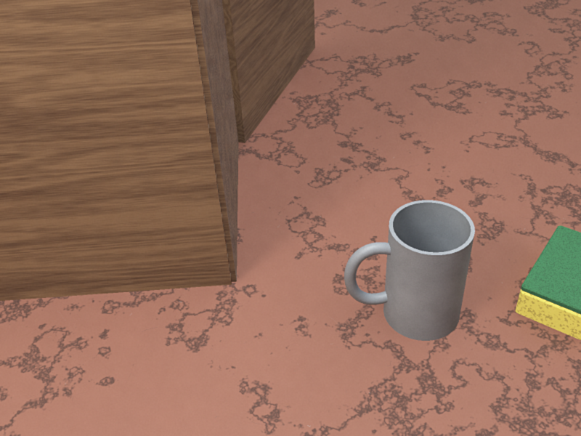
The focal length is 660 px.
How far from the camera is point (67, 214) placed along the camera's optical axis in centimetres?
56.3

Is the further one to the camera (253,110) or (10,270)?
(253,110)

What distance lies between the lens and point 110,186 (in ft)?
1.79

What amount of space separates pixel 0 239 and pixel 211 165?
0.20 meters

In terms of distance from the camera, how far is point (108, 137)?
516 millimetres

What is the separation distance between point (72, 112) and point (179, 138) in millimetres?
82

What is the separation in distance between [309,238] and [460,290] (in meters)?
0.18

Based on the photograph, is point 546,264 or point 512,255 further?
point 512,255

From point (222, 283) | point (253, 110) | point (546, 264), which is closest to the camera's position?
point (546, 264)

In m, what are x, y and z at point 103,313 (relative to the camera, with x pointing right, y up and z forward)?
(-0.172, -0.088, 0.606)

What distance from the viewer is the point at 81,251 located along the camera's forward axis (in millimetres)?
590

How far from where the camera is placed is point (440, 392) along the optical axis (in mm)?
524

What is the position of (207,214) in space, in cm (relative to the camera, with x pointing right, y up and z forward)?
(-7.2, 0.3, 57.0)

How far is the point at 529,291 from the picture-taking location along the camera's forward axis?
560 mm

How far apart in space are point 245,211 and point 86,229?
0.618 ft

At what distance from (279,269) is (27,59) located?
29.4 cm

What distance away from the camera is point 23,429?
516 millimetres

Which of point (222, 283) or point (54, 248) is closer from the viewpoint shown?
point (54, 248)

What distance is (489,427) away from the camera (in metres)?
0.50

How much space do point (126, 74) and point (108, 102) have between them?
0.03 meters

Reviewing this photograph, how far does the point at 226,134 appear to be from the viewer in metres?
0.63

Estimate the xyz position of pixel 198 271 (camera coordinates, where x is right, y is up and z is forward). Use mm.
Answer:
(-86, -50, 614)

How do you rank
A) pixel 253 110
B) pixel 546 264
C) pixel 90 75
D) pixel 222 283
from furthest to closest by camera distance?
pixel 253 110 > pixel 222 283 > pixel 546 264 > pixel 90 75
